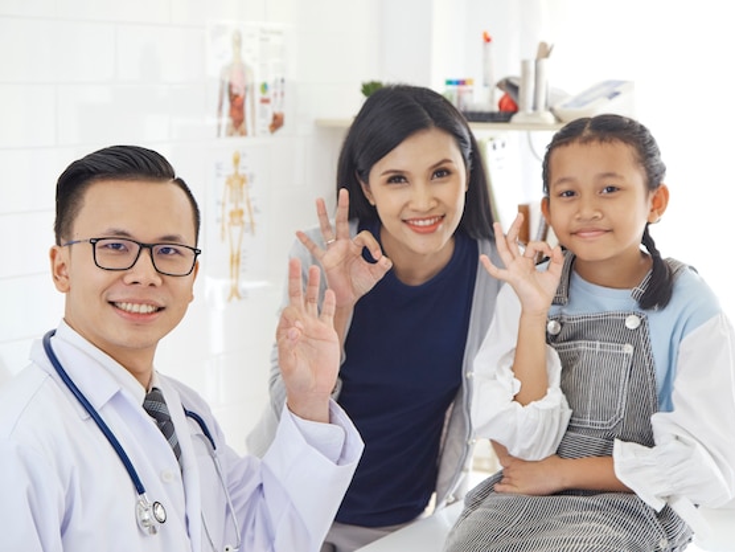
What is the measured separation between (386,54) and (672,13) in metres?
0.96

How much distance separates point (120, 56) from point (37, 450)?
5.93 ft

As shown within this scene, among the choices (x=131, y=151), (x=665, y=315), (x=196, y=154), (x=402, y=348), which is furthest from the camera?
(x=196, y=154)

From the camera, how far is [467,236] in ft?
7.47

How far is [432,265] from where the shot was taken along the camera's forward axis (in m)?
2.23

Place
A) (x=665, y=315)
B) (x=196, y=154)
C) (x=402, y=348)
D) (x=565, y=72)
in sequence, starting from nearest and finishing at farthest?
(x=665, y=315) → (x=402, y=348) → (x=196, y=154) → (x=565, y=72)

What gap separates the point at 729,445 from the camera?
1759 mm

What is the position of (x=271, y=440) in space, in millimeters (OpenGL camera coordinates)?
(-192, -329, -2265)

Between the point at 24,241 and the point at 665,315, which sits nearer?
the point at 665,315

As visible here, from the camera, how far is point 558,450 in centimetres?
189

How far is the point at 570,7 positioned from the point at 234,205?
1.31 metres

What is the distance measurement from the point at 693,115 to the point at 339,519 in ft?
6.27

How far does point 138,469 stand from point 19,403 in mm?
177

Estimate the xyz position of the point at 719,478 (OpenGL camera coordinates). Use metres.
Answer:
(0.54, -0.31, -1.74)

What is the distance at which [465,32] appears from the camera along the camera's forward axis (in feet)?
12.7

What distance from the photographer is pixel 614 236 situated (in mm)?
1898

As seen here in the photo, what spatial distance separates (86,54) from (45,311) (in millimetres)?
630

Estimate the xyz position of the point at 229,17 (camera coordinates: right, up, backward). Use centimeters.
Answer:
(-40, 74, -323)

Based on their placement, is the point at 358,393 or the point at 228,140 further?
the point at 228,140

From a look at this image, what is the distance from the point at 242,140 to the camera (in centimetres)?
333

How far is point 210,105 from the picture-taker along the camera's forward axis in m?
3.20

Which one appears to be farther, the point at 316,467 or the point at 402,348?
the point at 402,348

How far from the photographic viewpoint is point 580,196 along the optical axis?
191cm
